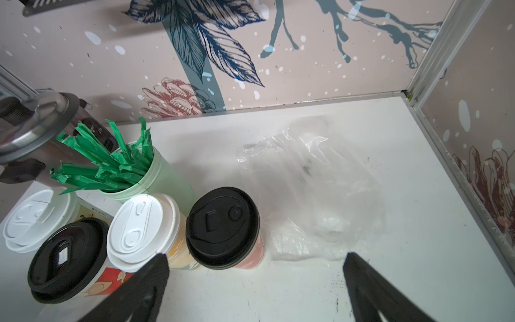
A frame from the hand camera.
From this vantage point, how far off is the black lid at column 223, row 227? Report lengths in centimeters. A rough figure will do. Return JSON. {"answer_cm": 20}
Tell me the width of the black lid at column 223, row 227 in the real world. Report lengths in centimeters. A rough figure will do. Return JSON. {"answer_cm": 8}
